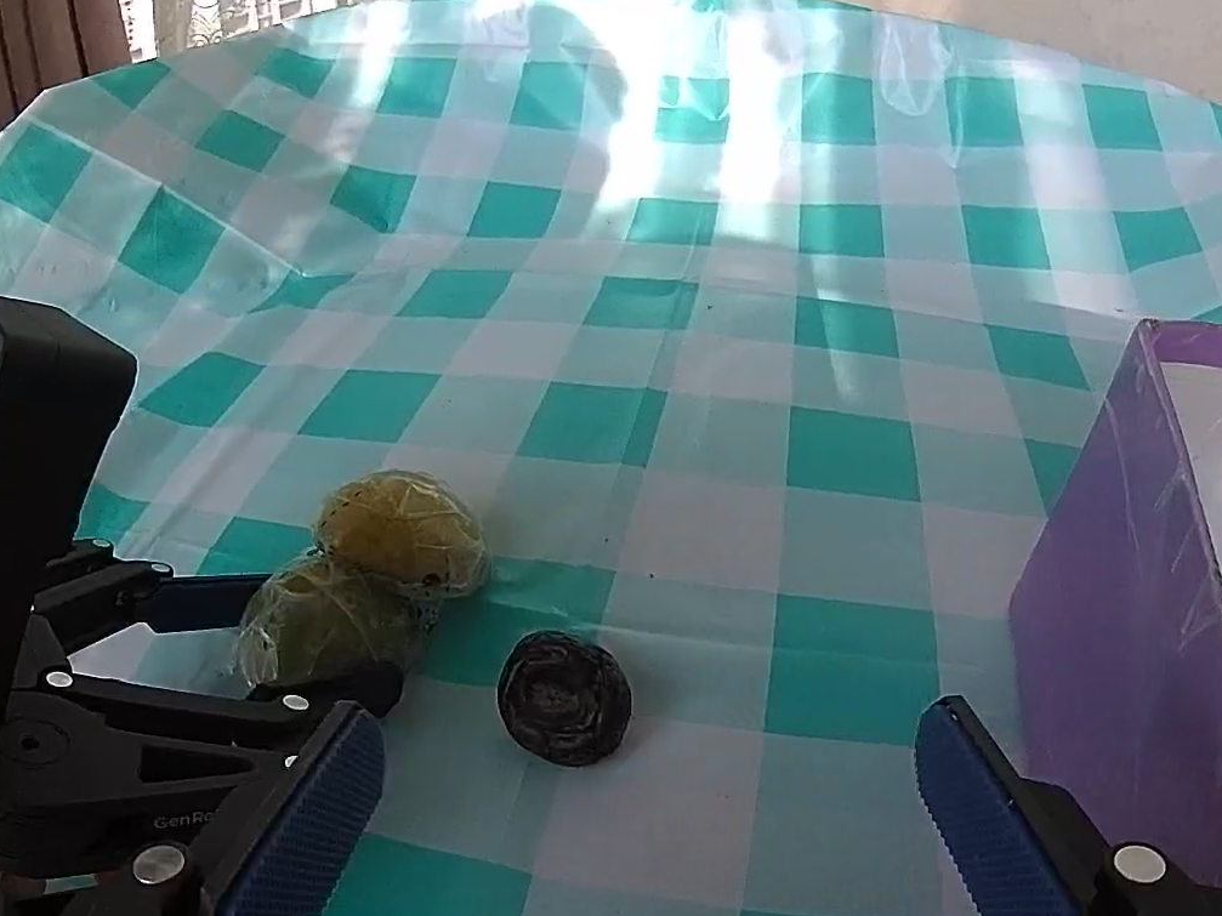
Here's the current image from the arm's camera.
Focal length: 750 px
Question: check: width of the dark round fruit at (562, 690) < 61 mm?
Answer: yes

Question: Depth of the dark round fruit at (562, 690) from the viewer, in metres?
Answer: approximately 0.204 m

